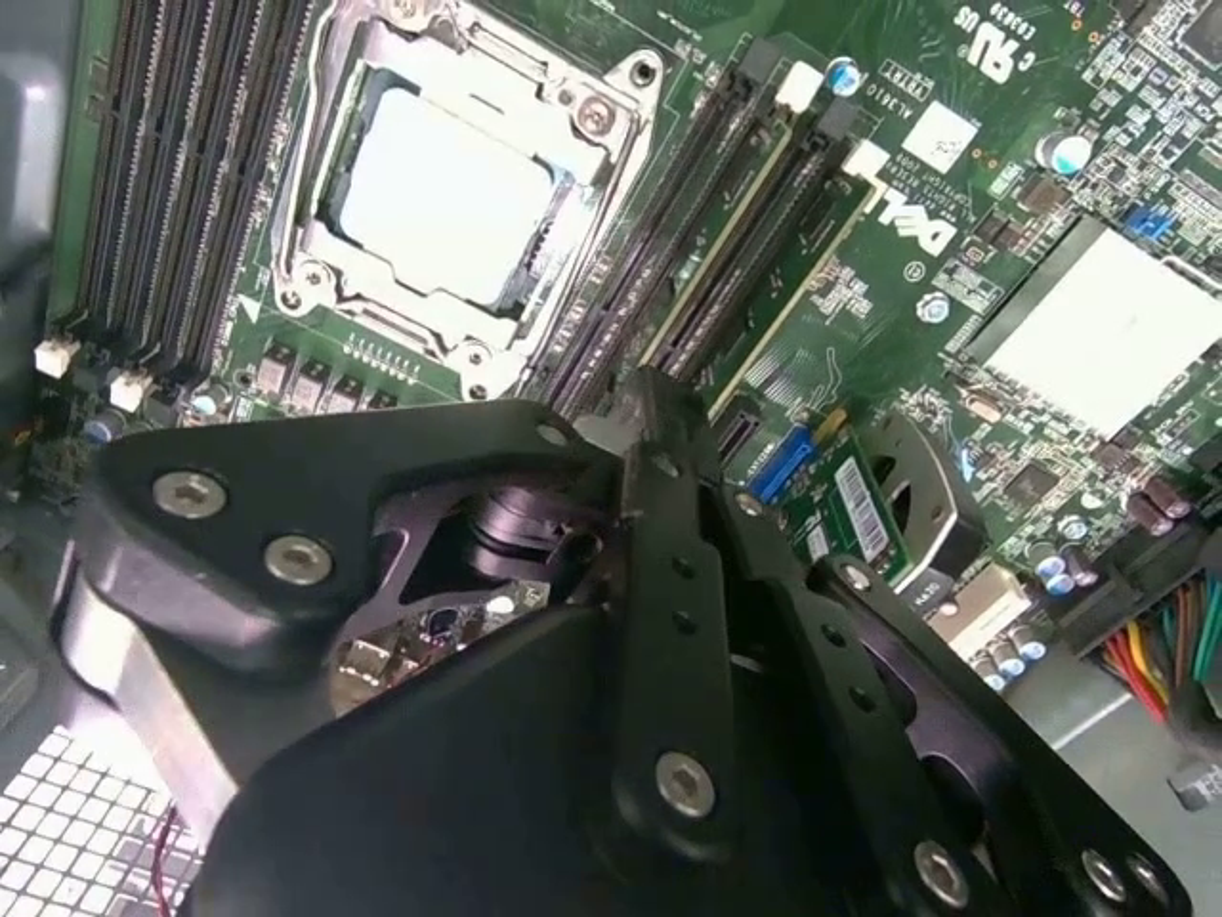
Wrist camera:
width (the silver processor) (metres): 0.04
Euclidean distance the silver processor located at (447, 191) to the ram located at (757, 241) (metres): 0.08
